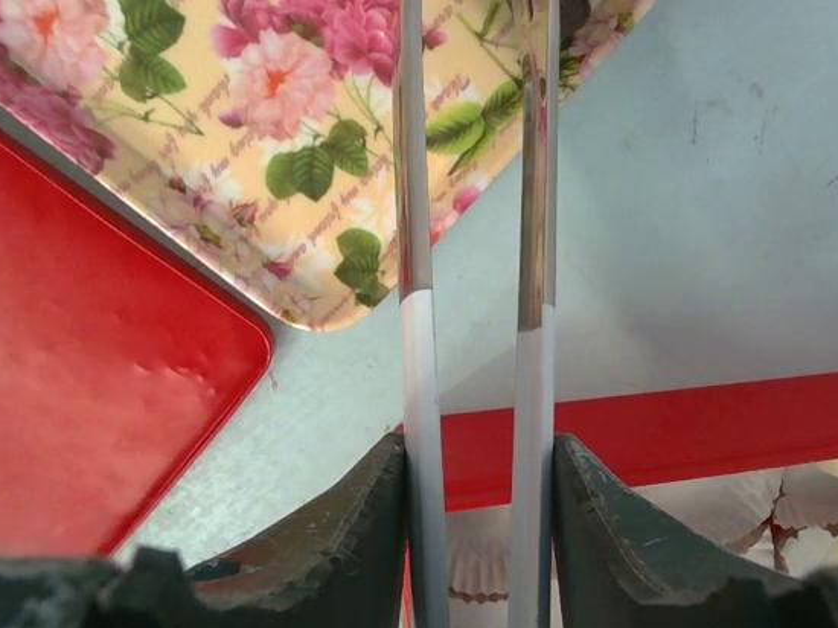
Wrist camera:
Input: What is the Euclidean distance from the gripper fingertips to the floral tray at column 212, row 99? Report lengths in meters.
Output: 0.145 meters
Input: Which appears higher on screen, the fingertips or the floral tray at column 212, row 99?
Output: The floral tray at column 212, row 99
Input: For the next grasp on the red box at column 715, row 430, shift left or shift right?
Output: Right
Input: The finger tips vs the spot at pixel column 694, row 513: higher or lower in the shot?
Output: Higher
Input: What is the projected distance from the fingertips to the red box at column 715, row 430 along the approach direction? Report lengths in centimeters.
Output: 5.5 centimeters
